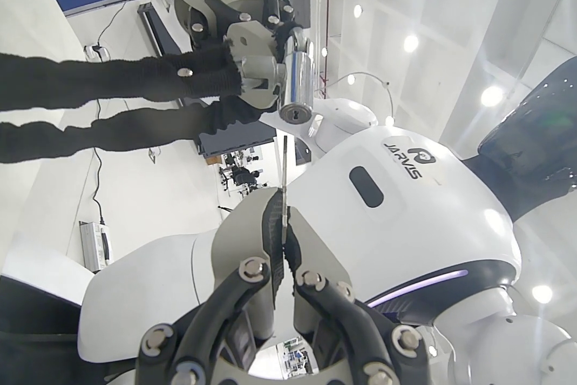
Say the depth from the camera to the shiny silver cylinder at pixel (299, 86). About 12.5 cm
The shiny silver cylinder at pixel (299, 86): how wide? About 1.4 cm
